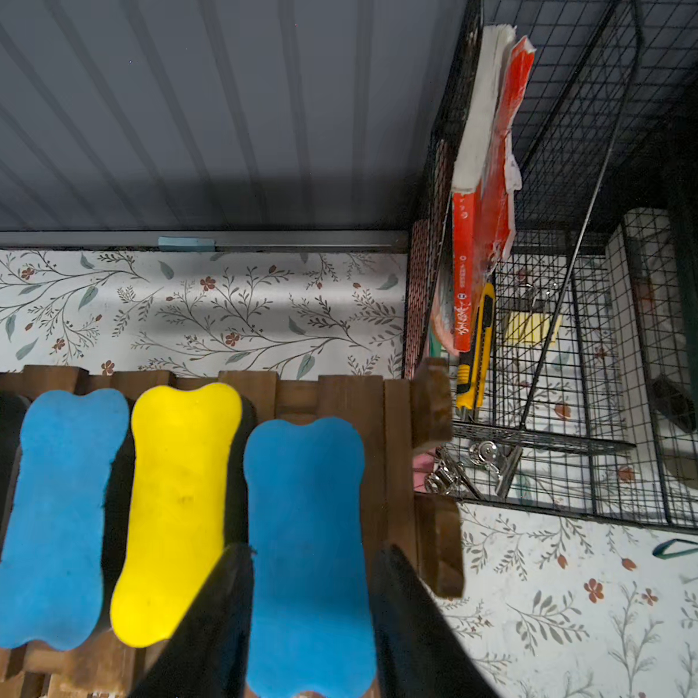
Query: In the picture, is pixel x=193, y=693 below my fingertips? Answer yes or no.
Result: yes
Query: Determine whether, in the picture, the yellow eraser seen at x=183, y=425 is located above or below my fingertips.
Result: above
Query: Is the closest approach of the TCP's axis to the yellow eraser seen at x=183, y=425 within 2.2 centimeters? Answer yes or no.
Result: no
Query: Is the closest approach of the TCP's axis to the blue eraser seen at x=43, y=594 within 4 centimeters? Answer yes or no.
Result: no
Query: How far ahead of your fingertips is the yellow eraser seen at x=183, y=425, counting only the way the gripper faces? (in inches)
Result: 1.7
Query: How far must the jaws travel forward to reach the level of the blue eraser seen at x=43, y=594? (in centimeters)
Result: 1.0
